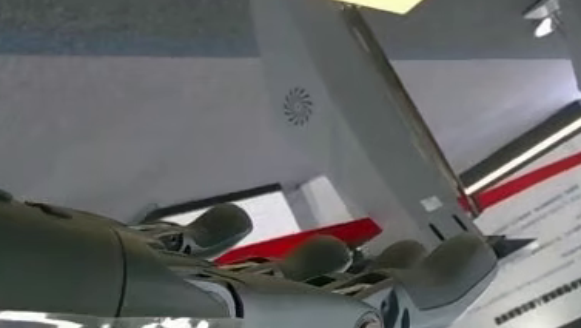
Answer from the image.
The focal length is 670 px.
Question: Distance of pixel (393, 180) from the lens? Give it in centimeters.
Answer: Around 146.7 cm

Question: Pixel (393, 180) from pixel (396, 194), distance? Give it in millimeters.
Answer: Around 32 mm

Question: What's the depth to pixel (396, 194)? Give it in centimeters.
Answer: Around 145.6 cm

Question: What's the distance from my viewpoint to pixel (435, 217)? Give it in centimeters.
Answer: Around 145.2 cm

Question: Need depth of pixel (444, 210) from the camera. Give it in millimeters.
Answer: Around 1459 mm

